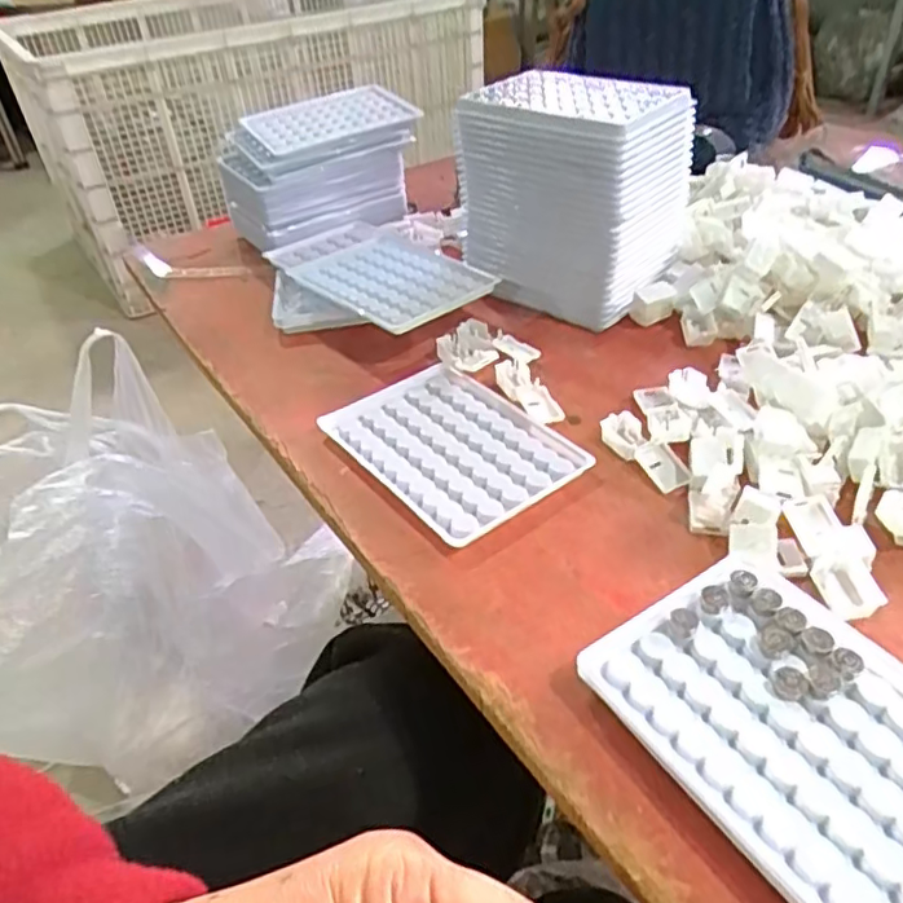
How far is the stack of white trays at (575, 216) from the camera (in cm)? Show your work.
Endpoints: (573, 73), (573, 324)
Actual size ≈ 17.2 cm
Size in pixels = 324 - 73 = 251 px
Focal length ≈ 730 px
Depth = focal length · actual size / size in pixels = 730 · 17.2 / 251 = 50.0 cm
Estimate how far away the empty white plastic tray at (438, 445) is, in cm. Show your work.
Endpoints: (318, 419), (593, 464)
Actual size ≈ 15.1 cm
Size in pixels = √((593 - 318)² + (464 - 419)²) = 279 px
Depth = focal length · actual size / size in pixels = 730 · 15.1 / 279 = 39.5 cm
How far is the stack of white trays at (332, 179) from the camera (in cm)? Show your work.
Endpoints: (217, 163), (422, 115)
Actual size ≈ 18.0 cm
Size in pixels = √((422 - 217)² + (163 - 115)²) = 211 px
Depth = focal length · actual size / size in pixels = 730 · 18.0 / 211 = 62.3 cm
